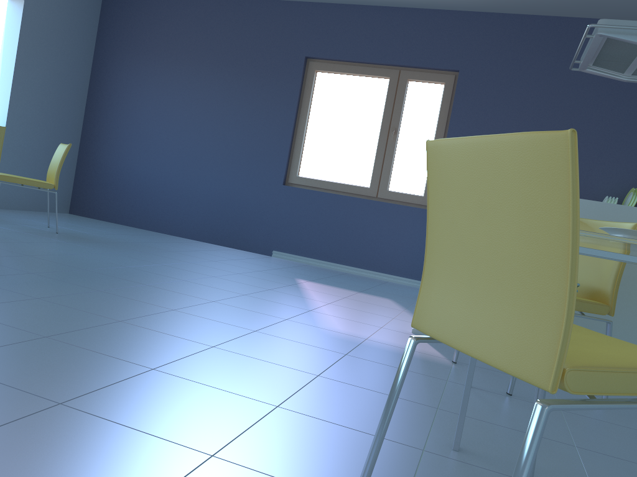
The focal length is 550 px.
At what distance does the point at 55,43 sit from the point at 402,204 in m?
3.85

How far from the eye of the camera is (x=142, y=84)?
5897mm

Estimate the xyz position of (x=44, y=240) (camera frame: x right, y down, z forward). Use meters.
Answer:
(-1.87, 0.01, 3.77)

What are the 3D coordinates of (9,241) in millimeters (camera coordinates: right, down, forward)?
(-1927, 17, 3442)

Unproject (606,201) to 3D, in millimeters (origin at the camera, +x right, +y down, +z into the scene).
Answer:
(2272, -292, 4347)

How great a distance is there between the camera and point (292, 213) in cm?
537

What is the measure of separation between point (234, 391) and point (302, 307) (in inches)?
57.3

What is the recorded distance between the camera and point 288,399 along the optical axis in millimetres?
1523

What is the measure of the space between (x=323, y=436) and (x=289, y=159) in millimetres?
4335

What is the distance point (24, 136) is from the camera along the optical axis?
5.44 meters

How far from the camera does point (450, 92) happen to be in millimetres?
4965

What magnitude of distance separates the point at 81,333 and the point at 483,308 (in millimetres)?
1382

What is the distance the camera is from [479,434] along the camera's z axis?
1.52m

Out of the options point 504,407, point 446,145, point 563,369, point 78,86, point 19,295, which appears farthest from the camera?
point 78,86

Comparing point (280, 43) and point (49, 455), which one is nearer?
point (49, 455)

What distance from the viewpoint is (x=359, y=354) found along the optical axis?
7.12ft

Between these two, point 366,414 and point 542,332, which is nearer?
point 542,332

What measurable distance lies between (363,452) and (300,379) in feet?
1.60

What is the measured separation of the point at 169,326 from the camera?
208 cm

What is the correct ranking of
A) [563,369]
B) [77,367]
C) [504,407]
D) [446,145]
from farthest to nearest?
[504,407] → [77,367] → [446,145] → [563,369]

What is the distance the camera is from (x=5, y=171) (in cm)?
530

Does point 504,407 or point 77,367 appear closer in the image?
point 77,367

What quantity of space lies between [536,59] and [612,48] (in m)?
2.06
